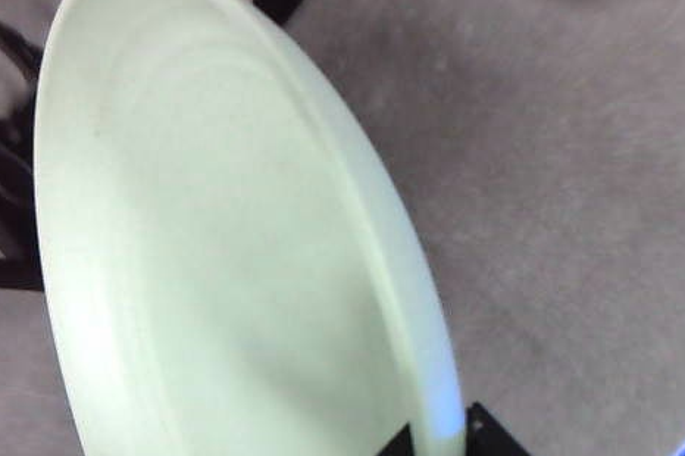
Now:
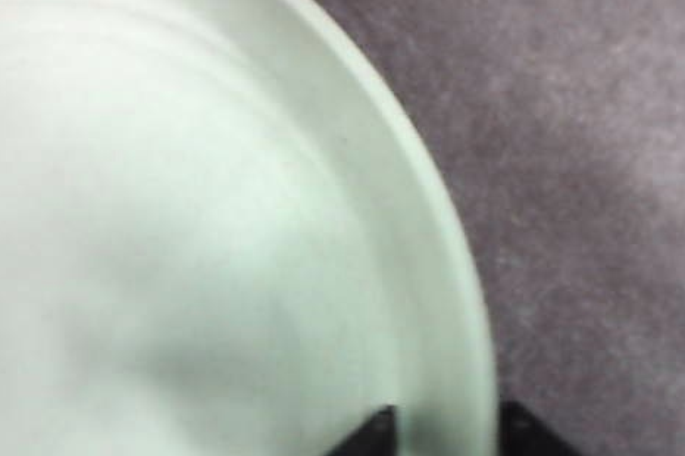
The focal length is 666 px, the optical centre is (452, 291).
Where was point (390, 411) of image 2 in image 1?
on the gripper
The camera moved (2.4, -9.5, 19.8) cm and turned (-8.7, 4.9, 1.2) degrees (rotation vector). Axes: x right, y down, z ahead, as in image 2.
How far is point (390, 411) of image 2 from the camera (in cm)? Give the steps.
Same point in image 1: it moves with the camera, so can't triangulate
Estimated depth ~ 12.6 cm
